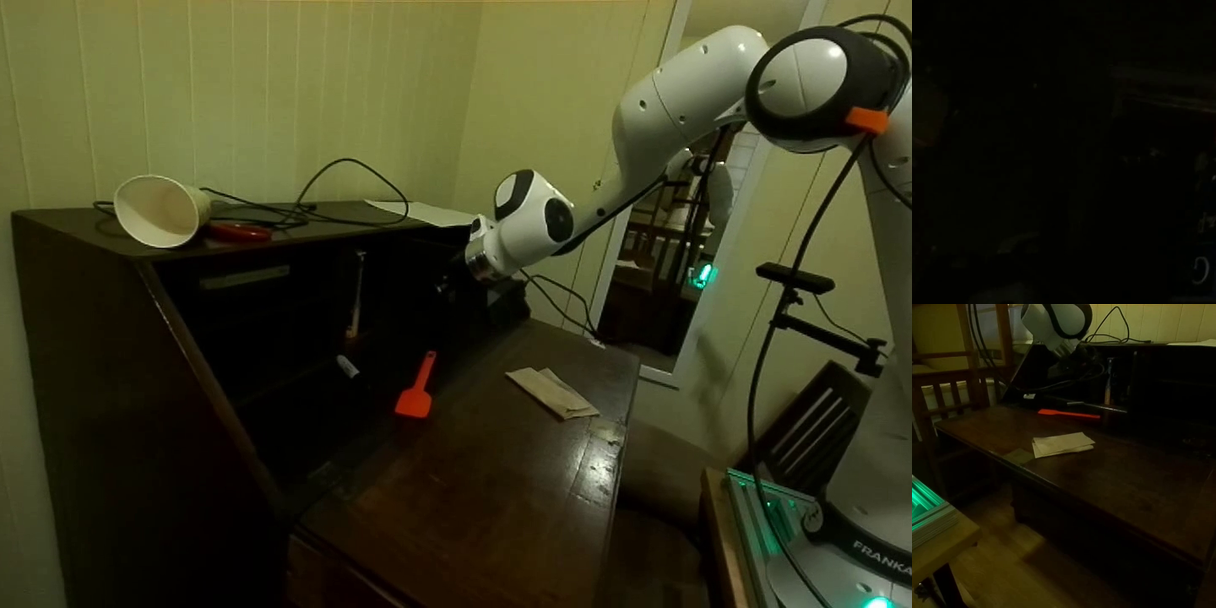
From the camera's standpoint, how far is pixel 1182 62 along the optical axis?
0.287 meters

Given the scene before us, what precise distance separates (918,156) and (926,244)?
1.69 inches

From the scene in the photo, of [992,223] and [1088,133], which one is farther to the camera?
[1088,133]

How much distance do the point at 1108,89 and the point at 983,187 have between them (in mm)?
145

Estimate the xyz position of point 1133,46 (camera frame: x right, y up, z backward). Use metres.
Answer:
(0.049, 0.074, -0.287)

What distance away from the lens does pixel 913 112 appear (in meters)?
0.195

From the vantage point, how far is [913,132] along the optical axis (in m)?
0.196

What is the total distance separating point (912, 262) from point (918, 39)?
0.223 m

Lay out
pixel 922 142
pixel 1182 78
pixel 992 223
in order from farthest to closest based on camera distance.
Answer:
pixel 1182 78 → pixel 992 223 → pixel 922 142

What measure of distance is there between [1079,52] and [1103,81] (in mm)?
34

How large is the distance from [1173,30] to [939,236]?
0.185 meters

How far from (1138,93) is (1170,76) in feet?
0.112

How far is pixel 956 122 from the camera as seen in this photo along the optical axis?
214 millimetres

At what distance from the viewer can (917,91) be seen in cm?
19.6

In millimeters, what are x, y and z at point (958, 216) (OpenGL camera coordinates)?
(-54, -33, -220)

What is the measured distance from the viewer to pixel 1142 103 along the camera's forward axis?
331mm

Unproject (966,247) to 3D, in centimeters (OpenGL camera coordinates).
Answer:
(-5.1, -5.1, -22.6)

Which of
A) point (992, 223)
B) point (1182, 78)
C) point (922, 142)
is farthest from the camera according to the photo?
point (1182, 78)

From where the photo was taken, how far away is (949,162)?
21.2 centimetres

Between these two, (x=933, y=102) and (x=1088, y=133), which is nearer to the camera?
(x=933, y=102)

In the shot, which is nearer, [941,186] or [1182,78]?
[941,186]

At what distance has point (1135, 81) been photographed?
31.4cm

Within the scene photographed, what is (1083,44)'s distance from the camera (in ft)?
0.982
